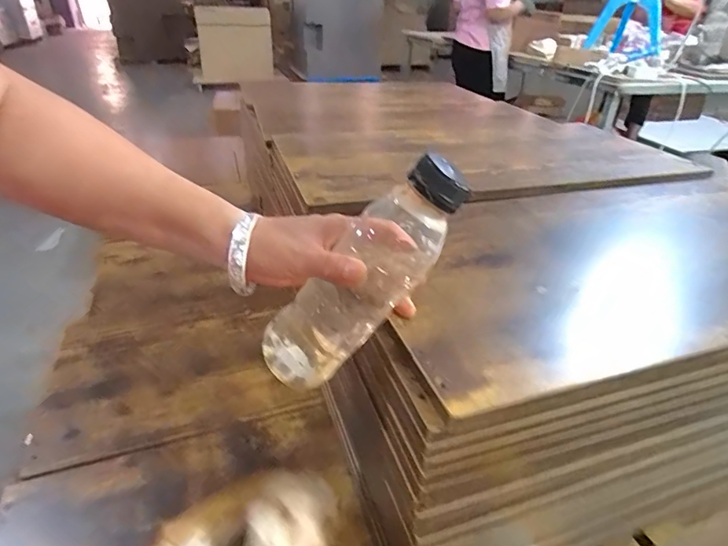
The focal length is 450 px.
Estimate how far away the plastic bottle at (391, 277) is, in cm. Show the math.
Edges: (456, 168), (278, 380)
Real size ≈ 19.4 cm
Size in pixels = √((456 - 278)² + (380 - 168)²) = 277 px
Distance from the camera = focal length · real size / size in pixels = 450 · 19.4 / 277 = 31.5 cm
